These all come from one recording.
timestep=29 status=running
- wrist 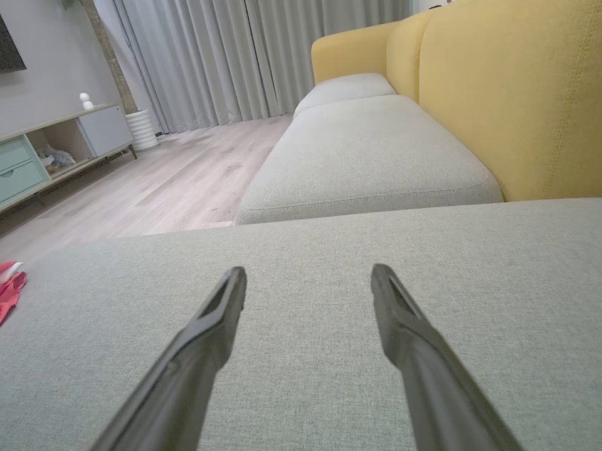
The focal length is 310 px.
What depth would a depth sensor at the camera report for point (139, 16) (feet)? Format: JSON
{"value_ft": 11.2}
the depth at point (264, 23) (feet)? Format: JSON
{"value_ft": 10.9}
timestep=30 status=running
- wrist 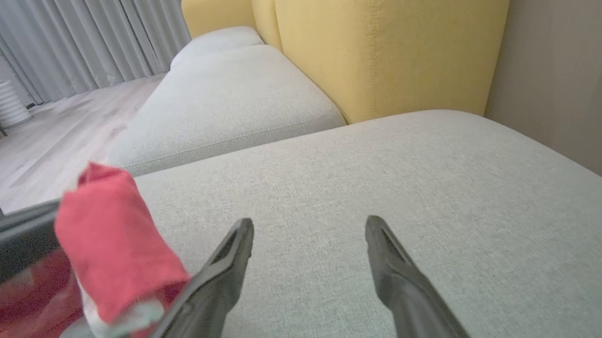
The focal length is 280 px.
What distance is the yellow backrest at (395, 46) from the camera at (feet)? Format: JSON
{"value_ft": 1.8}
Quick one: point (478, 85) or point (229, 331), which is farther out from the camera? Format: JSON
{"value": "point (478, 85)"}
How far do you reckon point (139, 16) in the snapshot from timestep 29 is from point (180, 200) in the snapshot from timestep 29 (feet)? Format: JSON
{"value_ft": 9.3}
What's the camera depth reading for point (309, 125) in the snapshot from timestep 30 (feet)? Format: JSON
{"value_ft": 2.1}
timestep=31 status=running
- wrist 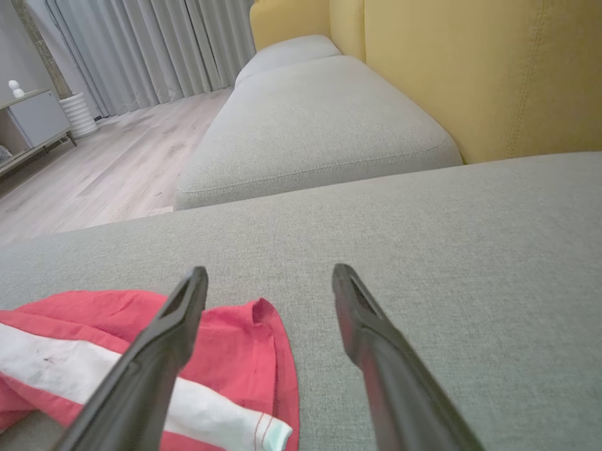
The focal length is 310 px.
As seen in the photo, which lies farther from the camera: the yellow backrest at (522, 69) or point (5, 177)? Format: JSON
{"value": "point (5, 177)"}
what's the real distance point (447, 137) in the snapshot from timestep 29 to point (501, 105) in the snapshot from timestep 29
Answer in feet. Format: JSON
{"value_ft": 0.6}
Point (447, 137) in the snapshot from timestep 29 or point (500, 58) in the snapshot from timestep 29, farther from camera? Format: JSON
{"value": "point (447, 137) in the snapshot from timestep 29"}
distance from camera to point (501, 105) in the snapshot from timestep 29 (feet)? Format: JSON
{"value_ft": 2.1}
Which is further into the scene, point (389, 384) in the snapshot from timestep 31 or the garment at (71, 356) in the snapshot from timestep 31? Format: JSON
{"value": "garment at (71, 356) in the snapshot from timestep 31"}
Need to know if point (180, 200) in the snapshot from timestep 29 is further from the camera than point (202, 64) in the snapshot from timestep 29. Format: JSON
{"value": false}
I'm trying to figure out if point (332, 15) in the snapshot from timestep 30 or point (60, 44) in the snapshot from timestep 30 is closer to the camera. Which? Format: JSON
{"value": "point (332, 15) in the snapshot from timestep 30"}
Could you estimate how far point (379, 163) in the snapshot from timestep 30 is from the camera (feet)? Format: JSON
{"value_ft": 1.1}
